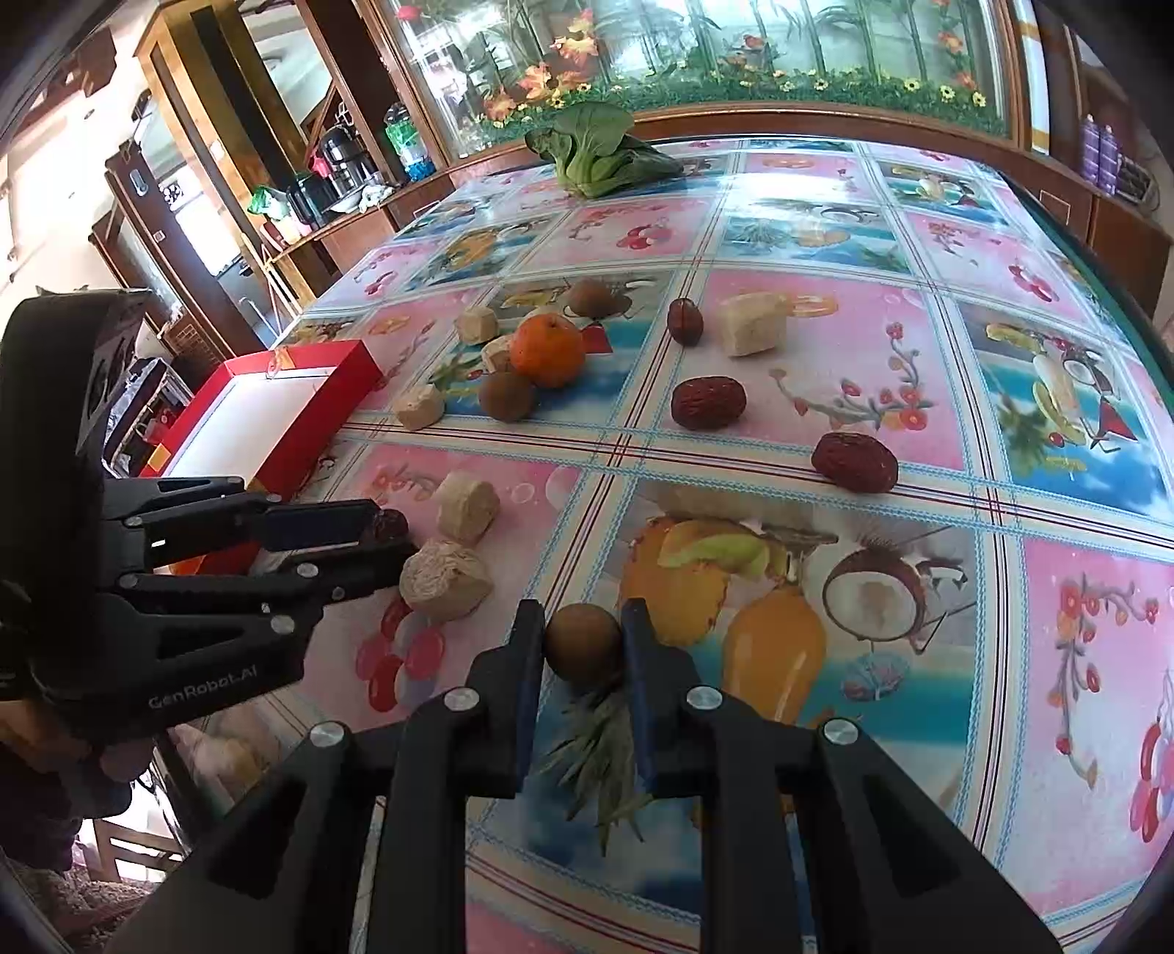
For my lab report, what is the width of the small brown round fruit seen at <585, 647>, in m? Approx. 0.020 m.
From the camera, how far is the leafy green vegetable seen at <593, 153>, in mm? Approx. 339 mm.
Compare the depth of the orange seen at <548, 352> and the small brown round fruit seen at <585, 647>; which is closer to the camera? The small brown round fruit.
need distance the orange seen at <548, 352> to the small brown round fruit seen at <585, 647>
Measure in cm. Approx. 12.4 cm.
